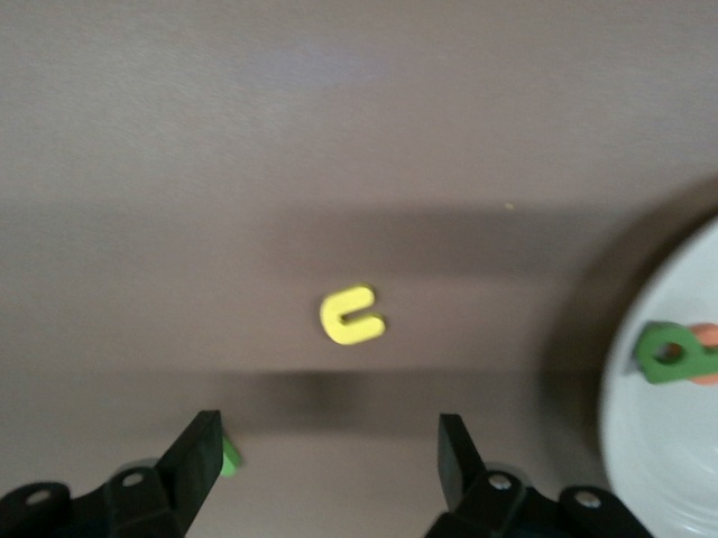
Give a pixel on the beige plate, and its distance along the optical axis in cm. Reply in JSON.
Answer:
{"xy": [645, 458], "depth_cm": 20.1}

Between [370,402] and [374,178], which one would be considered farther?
[370,402]

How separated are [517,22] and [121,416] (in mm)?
241

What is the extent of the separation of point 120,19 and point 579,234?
20.2 cm

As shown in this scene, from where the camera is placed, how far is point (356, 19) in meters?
0.16

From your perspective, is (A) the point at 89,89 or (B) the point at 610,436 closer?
(A) the point at 89,89

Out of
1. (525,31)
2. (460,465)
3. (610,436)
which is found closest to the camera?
(460,465)

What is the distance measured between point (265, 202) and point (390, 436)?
0.402 ft

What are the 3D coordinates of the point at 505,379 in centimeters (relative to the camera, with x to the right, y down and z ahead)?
(6.6, 5.0, 19.8)

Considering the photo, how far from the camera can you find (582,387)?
19.9 centimetres

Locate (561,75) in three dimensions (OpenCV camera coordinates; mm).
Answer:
(78, -77, 169)

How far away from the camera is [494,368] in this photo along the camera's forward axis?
19.7cm

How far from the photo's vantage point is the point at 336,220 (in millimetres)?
182

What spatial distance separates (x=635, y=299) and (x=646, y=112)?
7.8 cm

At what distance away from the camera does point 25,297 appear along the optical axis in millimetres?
190

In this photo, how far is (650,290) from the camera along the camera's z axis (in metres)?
0.18

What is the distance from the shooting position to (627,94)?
0.560ft

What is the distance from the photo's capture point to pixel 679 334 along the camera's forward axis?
0.587 ft
